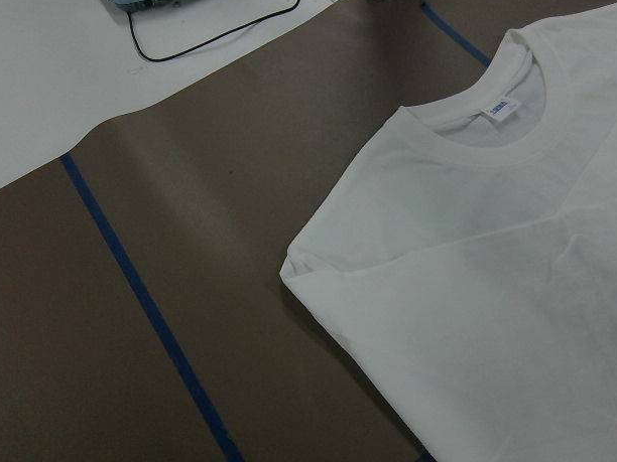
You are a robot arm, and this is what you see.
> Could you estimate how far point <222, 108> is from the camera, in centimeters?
~46.6 cm
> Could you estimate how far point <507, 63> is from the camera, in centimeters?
~46.8 cm
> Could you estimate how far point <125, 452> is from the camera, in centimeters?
~33.3 cm
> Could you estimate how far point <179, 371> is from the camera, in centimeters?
~35.5 cm
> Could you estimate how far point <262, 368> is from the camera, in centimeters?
~35.3 cm
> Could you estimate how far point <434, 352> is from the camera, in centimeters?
~34.9 cm
